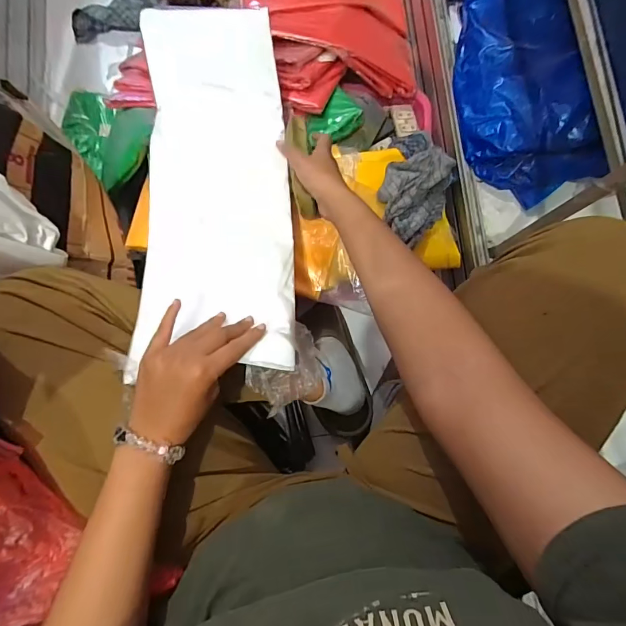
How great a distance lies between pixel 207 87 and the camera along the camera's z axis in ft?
1.735

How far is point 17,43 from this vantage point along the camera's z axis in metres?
0.681

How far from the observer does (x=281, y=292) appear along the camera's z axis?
42.1 cm

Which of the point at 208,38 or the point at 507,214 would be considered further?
the point at 507,214

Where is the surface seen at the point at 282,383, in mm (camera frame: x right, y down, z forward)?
(-30, 71, 399)

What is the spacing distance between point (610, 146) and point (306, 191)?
30.6cm

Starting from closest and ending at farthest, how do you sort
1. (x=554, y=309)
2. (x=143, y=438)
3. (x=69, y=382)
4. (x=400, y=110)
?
(x=554, y=309), (x=143, y=438), (x=69, y=382), (x=400, y=110)

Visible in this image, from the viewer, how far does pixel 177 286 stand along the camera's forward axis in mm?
441

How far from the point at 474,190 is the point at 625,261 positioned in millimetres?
338

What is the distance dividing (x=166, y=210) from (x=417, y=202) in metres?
0.342

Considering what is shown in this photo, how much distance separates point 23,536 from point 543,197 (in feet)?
2.396

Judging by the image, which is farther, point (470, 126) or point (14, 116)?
point (470, 126)

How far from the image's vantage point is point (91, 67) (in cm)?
73.8

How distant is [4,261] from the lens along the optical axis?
42.0 cm

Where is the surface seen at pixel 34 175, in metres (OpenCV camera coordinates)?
(-0.314, -0.156, 0.457)

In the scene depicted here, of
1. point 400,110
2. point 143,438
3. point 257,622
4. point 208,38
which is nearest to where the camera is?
point 257,622

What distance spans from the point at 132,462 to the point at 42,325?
0.519 ft

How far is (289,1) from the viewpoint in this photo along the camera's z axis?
2.174ft

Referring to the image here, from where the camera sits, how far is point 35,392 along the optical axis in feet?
1.213

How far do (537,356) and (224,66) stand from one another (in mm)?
522

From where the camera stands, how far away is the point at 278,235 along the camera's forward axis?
478 millimetres

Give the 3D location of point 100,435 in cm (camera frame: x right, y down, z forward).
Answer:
(-19.5, 11.3, 37.3)

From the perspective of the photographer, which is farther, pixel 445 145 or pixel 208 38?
pixel 445 145
